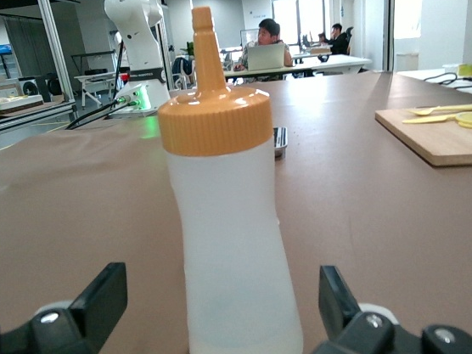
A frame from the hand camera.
The distance from the fingertips to the orange cap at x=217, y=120 is 8.0 centimeters.
